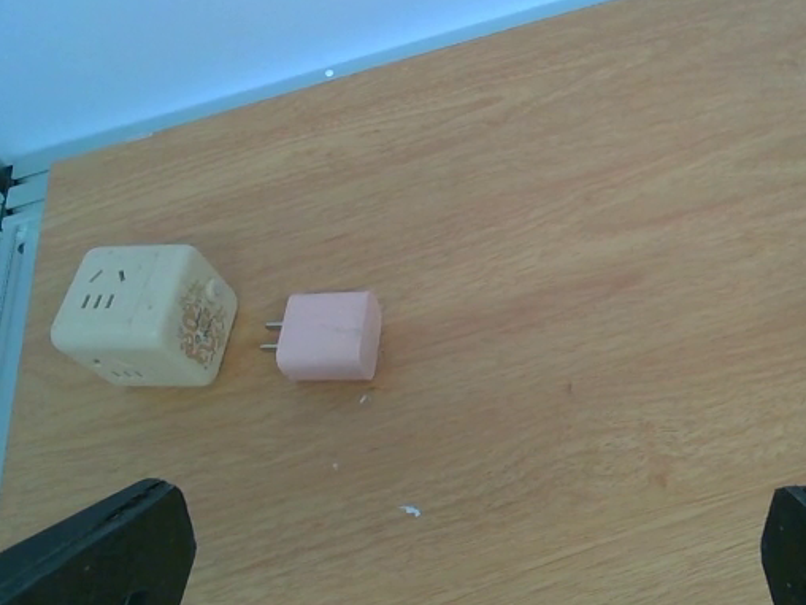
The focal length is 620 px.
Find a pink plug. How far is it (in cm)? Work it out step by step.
Location: (329, 339)
Endpoints: (280, 336), (378, 336)
Size in the image = 378 − 280 = 98 px
Real size ≈ 4.7 cm
Distance = focal length × real size ÷ size in the image = 620 × 4.7 ÷ 98 = 29.7 cm
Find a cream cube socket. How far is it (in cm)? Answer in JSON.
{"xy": [146, 315], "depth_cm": 27.9}
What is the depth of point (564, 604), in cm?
24.8
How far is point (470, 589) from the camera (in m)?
0.255
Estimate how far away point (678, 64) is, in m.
0.400
